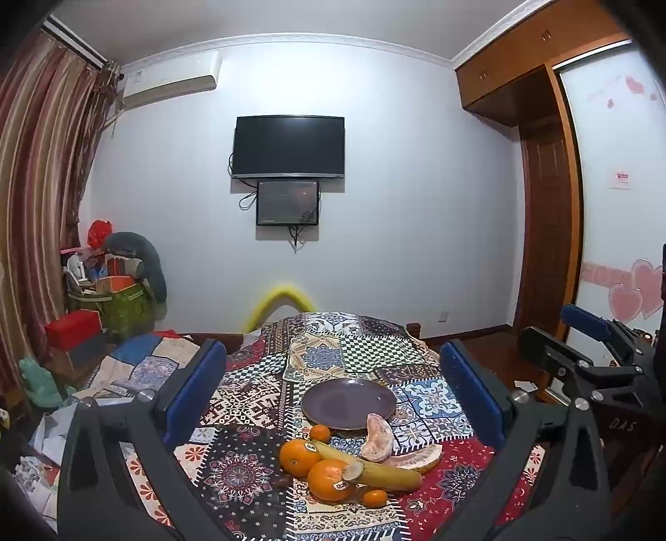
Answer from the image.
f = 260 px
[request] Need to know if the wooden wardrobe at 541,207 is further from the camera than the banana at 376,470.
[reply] yes
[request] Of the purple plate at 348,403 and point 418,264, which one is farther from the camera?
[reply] point 418,264
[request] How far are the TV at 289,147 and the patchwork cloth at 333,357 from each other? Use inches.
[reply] 52.1
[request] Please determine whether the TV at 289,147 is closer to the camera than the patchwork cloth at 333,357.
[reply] no
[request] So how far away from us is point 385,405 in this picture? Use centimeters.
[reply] 46.8
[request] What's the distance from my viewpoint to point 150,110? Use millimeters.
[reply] 1314
